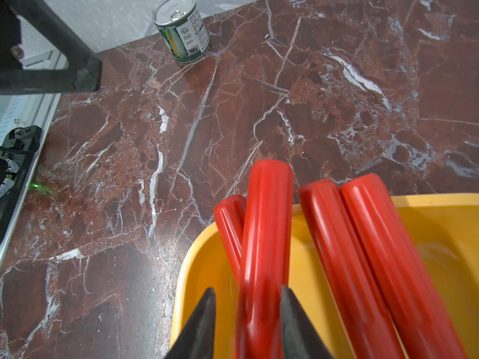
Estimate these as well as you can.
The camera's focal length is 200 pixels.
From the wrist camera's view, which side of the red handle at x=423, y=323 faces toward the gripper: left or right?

left

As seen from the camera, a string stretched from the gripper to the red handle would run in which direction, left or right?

right

